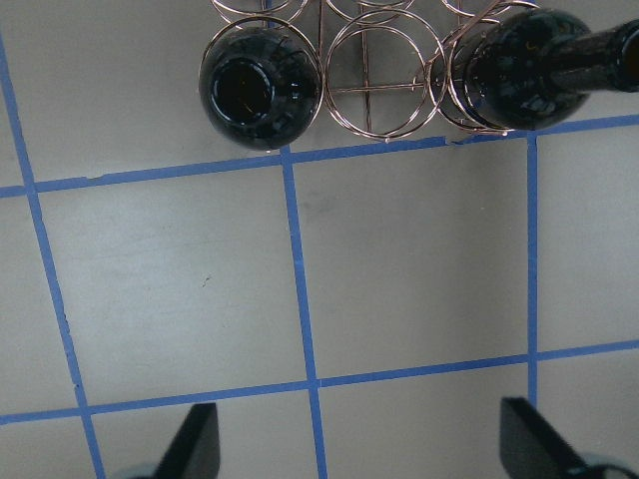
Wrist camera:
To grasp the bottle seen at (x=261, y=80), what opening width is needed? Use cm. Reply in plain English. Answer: The bottle seen at (x=261, y=80) measures 7.4 centimetres across.
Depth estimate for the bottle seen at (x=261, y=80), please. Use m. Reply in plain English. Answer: In camera coordinates, the bottle seen at (x=261, y=80) has a depth of 0.182 metres.
